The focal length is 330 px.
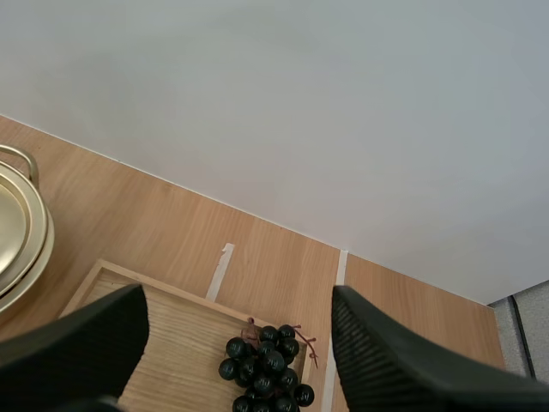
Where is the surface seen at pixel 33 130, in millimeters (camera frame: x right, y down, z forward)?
(-334, -108, 452)

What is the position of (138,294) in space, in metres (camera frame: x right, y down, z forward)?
(-0.045, 0.028, 0.109)

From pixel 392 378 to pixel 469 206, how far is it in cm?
37.7

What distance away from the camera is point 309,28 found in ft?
0.902

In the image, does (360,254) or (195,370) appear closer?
(195,370)

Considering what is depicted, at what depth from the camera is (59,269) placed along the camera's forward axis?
36.6 centimetres

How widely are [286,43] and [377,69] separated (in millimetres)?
83

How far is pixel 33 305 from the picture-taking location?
339 mm

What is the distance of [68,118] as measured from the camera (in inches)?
16.71

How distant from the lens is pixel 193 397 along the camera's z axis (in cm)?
33.2

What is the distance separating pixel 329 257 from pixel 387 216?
10.9 cm

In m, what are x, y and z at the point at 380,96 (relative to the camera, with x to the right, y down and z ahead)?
(0.096, -0.104, 0.306)

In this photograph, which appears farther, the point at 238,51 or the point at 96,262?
the point at 96,262

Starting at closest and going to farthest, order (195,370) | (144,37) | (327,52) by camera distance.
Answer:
(327,52) → (144,37) → (195,370)

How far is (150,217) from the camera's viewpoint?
17.21 inches

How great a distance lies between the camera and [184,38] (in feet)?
1.002

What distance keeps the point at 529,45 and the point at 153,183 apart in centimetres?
43.4

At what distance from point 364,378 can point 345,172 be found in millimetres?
323

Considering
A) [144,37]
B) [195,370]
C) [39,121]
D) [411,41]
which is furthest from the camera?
[39,121]

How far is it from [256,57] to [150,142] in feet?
0.633

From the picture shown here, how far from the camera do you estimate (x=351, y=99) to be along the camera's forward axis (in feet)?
1.034

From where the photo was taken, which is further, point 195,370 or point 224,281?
point 224,281

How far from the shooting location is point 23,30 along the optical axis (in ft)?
1.113
